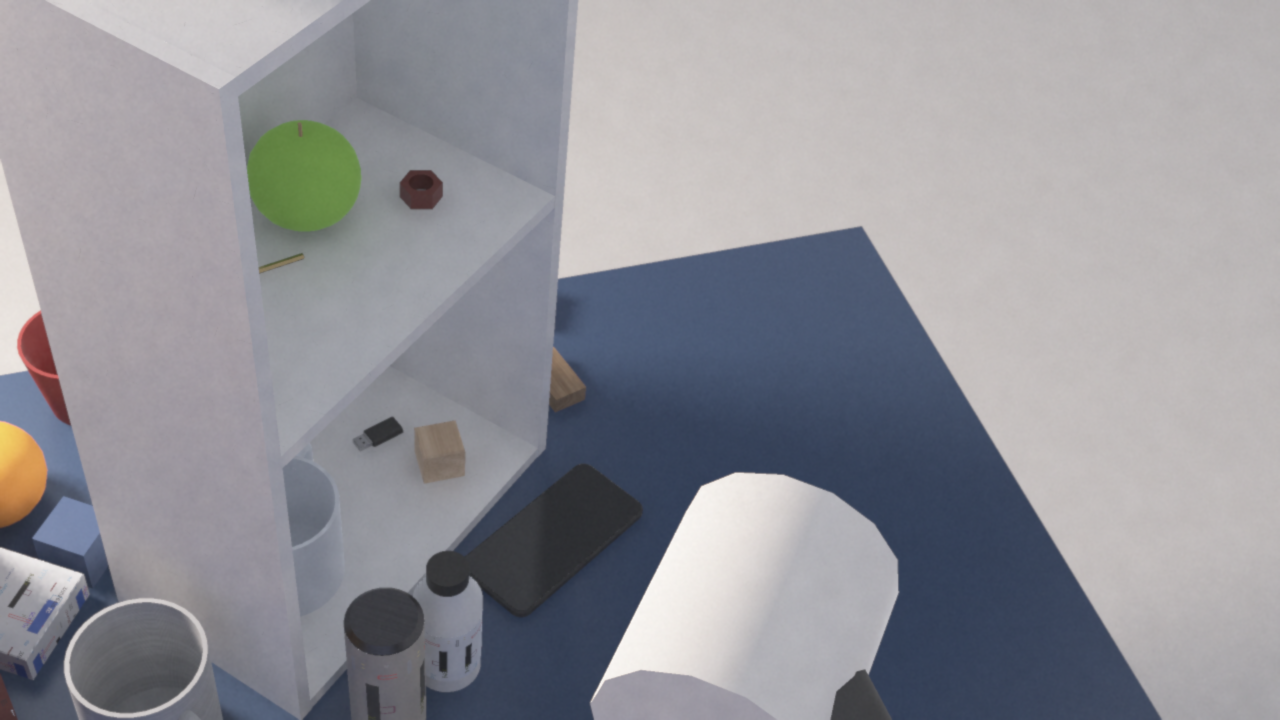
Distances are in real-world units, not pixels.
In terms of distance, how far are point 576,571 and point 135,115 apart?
58.5 cm

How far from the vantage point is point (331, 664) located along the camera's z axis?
1173mm

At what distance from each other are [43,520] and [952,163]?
1.781 metres

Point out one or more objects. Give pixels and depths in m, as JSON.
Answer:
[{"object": "phone", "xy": [552, 539], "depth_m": 1.270}, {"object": "USB stick", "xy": [378, 434], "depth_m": 1.311}]

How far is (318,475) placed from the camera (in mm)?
1193

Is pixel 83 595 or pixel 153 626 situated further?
pixel 83 595

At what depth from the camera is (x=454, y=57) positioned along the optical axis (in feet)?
3.578

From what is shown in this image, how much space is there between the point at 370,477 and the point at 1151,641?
46.75 inches

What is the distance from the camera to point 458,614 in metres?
1.115

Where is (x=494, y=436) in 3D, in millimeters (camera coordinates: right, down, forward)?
(-121, 64, 1332)

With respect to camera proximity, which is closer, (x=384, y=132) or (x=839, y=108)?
(x=384, y=132)

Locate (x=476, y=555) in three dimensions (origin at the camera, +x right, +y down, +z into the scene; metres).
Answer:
(-0.128, 0.153, 1.253)

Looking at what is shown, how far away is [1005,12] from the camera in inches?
117.05

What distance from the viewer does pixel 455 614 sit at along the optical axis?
111.4cm

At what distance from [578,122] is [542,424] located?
1.410 meters

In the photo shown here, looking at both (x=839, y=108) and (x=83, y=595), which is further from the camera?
(x=839, y=108)

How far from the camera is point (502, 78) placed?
1.077 meters

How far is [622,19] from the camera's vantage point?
2851 mm
